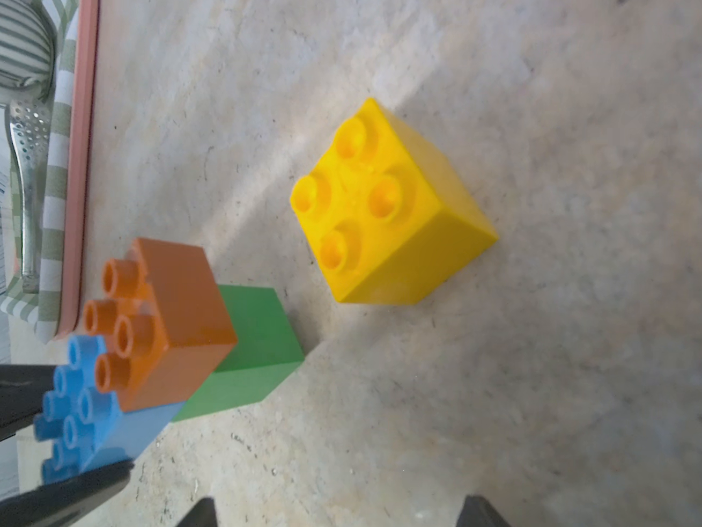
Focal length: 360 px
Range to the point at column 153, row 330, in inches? Roughly 3.2in from the viewpoint.
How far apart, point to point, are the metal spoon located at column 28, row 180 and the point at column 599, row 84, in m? ~0.452m
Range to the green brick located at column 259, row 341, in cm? Close to 12.1cm.
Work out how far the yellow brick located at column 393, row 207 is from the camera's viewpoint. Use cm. 7.1cm or so.
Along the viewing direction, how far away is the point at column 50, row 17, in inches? The camera is 14.8in from the point at column 50, row 17.
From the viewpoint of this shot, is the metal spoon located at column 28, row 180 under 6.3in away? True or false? false
